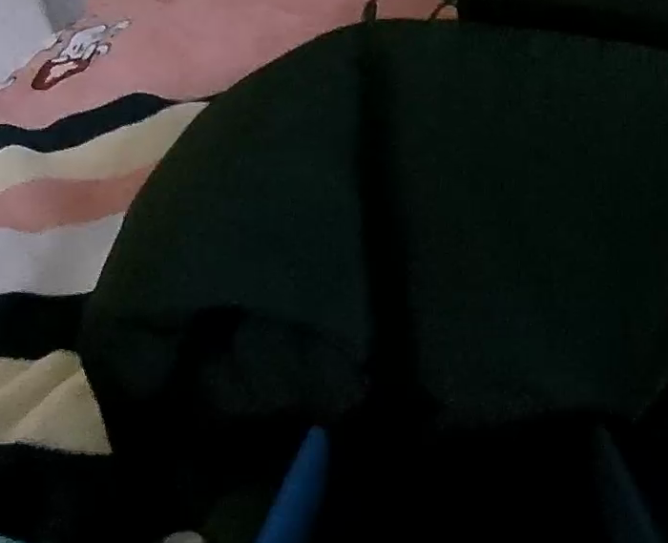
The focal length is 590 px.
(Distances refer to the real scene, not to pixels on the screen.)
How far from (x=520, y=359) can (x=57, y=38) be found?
0.59 metres

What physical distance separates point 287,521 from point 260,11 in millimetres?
470

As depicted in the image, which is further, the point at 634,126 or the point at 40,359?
the point at 40,359

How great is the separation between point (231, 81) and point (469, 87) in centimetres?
26.3

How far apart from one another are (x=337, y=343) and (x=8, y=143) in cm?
34.8

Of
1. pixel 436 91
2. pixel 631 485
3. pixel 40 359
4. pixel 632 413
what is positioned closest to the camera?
pixel 631 485

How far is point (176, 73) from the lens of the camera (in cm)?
39.1

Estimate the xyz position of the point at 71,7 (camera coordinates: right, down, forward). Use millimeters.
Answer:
(-572, -533, 1045)

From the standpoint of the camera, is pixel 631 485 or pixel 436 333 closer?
pixel 631 485

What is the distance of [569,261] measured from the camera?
0.13 meters

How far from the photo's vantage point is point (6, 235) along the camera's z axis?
0.935 ft

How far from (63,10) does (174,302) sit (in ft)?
3.85

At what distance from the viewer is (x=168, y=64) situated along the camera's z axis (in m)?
0.41

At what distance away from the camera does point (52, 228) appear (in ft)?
0.92

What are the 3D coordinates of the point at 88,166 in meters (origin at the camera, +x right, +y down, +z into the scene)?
(-0.145, -0.059, 0.316)

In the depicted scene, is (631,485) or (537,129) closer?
(631,485)

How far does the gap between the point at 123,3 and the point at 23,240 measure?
44.2cm

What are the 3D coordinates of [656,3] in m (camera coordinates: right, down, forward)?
(0.135, -0.120, 0.208)

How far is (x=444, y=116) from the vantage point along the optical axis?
0.14 meters

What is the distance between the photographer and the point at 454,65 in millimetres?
141

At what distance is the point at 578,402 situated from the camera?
12.2 centimetres

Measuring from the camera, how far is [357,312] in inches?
5.15

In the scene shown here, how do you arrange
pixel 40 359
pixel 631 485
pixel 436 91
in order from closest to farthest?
pixel 631 485 → pixel 436 91 → pixel 40 359
